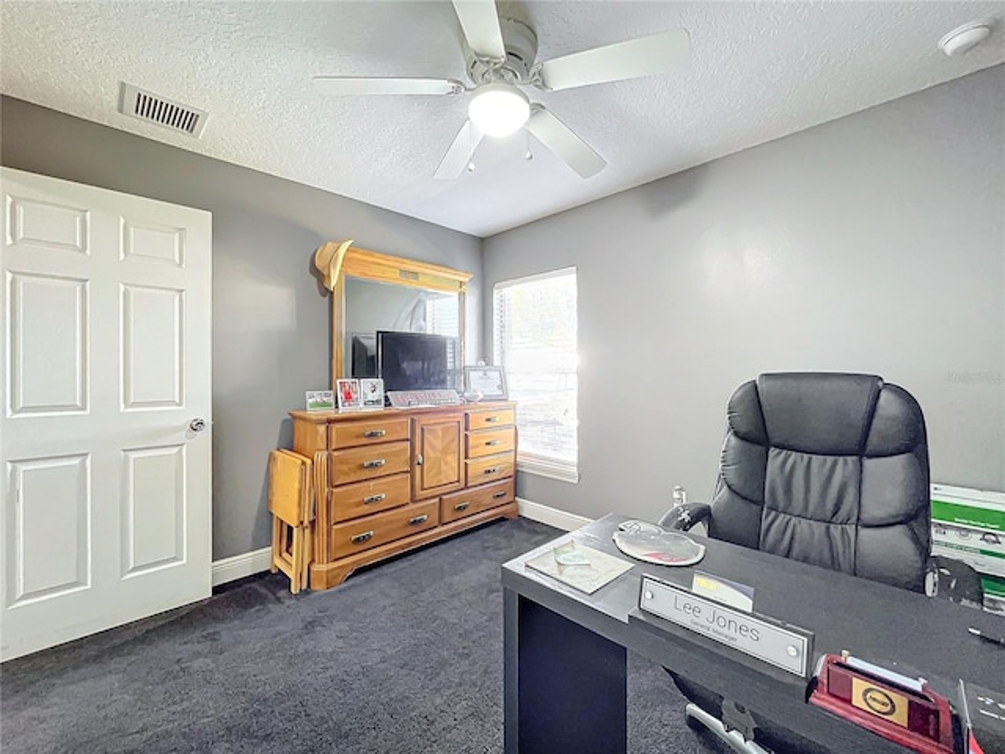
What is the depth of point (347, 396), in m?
2.76
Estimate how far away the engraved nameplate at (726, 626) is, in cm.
74.2
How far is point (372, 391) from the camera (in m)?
2.86
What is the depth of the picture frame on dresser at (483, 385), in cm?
356.2
